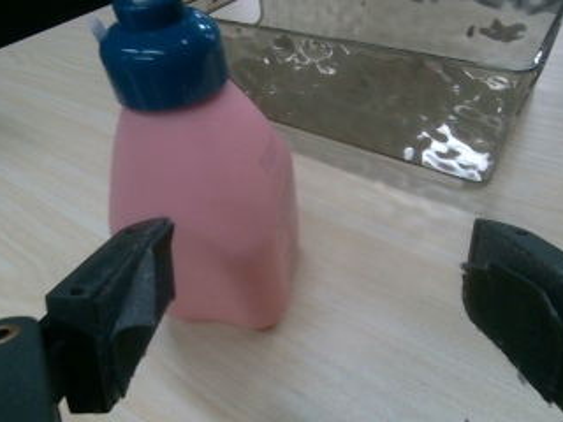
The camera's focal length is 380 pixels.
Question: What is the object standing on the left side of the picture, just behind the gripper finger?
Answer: It is a pink plastic bottle with a blue cap.

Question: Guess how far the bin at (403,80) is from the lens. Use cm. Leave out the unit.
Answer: 21.9

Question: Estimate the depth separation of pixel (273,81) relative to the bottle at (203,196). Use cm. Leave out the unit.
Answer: 15.2

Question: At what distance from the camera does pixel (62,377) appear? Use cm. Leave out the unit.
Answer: 6.5

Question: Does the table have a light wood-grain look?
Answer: Yes, the table surface has a pale wood-grain look.

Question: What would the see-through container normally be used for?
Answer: It would normally be used for holding or storing things.

